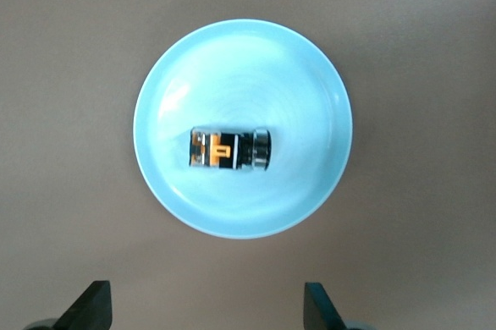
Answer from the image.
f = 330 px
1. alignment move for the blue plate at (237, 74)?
right by 1.8 cm; up by 13.8 cm
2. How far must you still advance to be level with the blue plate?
12.7 cm
